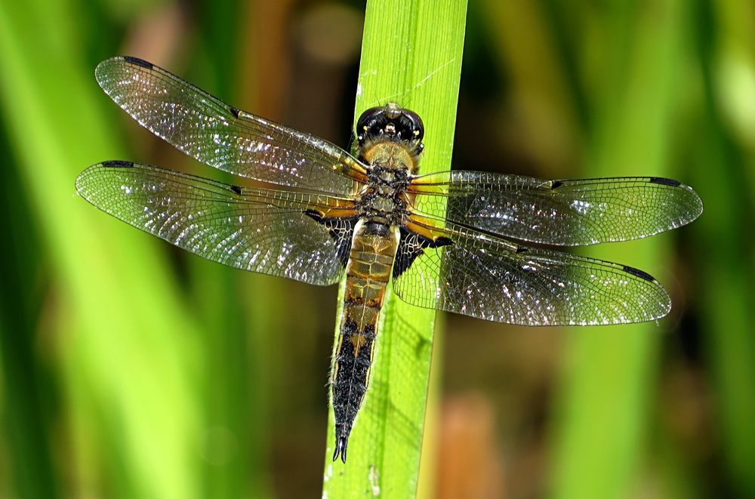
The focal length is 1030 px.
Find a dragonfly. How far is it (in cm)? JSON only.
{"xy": [379, 220], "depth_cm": 12.5}
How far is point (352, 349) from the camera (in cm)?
11.6
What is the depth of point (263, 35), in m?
0.16
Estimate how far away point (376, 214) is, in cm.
12.5
